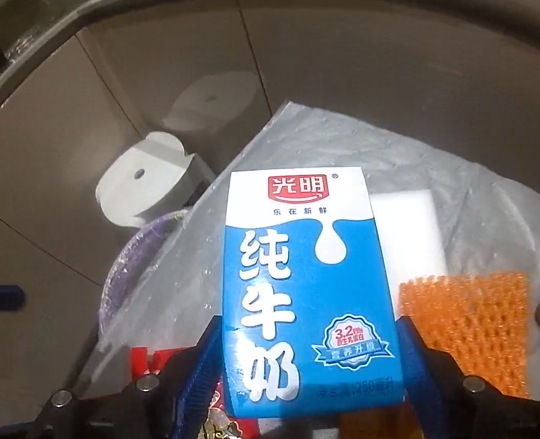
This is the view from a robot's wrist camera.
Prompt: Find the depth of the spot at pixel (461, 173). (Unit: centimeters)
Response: 23.1 centimeters

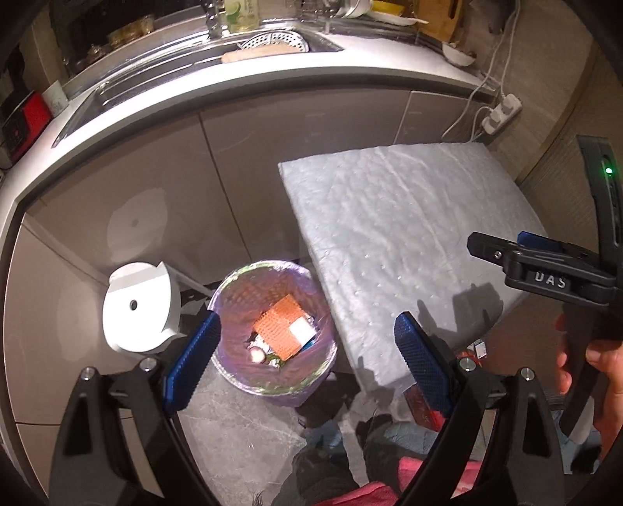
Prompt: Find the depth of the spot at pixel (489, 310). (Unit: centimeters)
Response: 29.5 centimeters

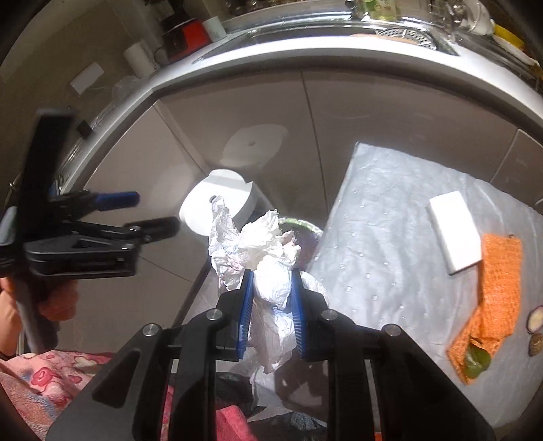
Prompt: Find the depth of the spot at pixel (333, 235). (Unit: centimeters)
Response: 25.9 centimeters

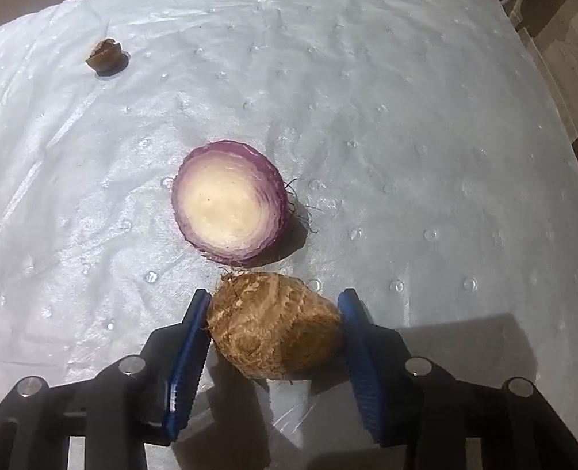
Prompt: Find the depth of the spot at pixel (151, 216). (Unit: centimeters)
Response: 15.0 centimeters

